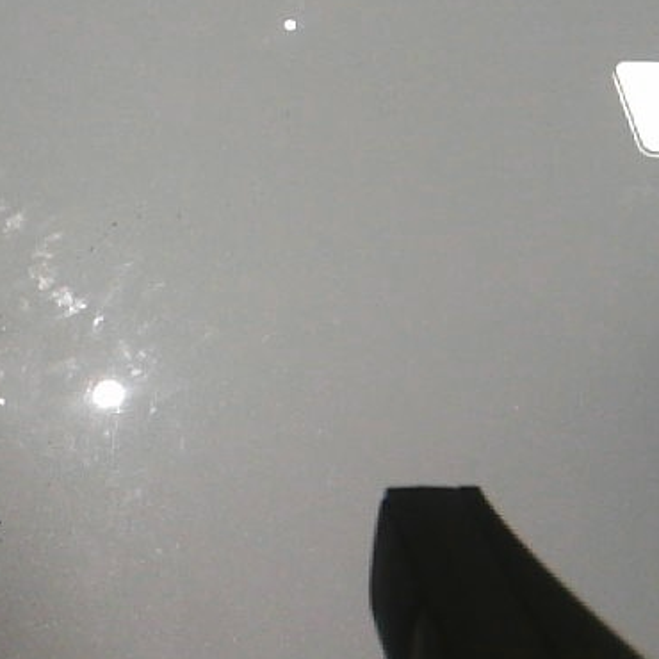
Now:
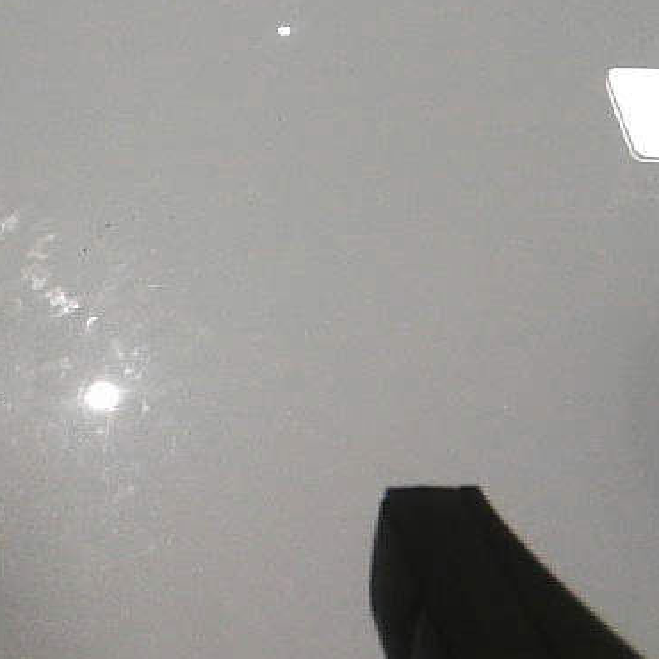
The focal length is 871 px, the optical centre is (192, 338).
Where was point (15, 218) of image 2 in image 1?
[21, 216]
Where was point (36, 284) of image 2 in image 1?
[42, 283]
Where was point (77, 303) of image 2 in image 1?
[83, 303]
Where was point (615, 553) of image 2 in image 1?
[627, 555]
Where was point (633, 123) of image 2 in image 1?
[641, 118]
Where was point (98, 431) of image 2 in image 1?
[105, 433]
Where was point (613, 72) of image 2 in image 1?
[621, 65]
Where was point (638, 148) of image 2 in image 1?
[646, 144]
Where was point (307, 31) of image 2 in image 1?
[313, 25]
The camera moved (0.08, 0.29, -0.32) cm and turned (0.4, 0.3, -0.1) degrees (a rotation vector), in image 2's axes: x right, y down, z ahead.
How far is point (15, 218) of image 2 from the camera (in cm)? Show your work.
Match in image 1: (21, 216)
Lens distortion: small
Without the rotation = (21, 216) rotated by (-0.4, -0.3, 0.1) degrees = (17, 222)
Shift in y = 222 − 218 = 4 px, too small to triangulate
Estimated depth ≈ 41.1 cm
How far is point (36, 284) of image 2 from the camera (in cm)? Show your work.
Match in image 1: (42, 283)
Lens distortion: small
Without the rotation = (42, 283) rotated by (-0.4, -0.3, 0.1) degrees = (37, 289)
Shift in y = 289 − 284 = 5 px, too small to triangulate
Estimated depth ≈ 38.9 cm
